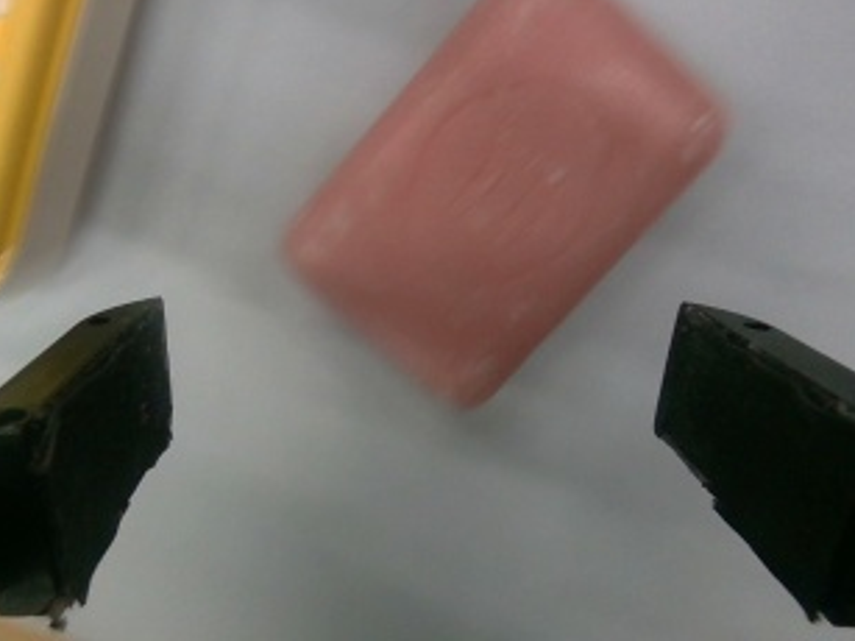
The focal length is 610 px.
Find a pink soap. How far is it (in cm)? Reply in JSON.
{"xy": [505, 182], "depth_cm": 10.9}
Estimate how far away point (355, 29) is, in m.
0.135
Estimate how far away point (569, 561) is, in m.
0.151
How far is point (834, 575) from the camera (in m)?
0.066
